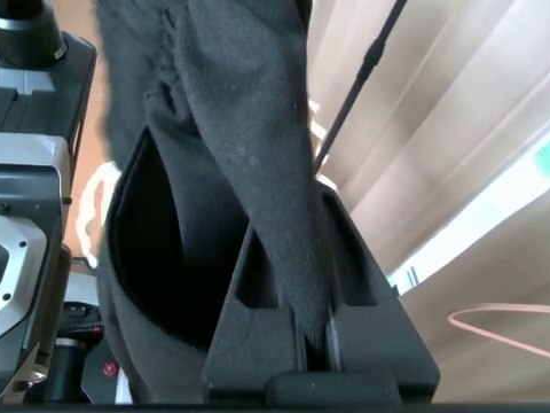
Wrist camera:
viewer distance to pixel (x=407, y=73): 1.071 metres
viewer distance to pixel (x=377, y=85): 1.234 metres
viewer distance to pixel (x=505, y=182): 0.751 metres
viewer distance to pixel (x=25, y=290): 0.380 metres
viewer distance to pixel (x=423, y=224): 1.018 metres
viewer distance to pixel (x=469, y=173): 0.854 metres
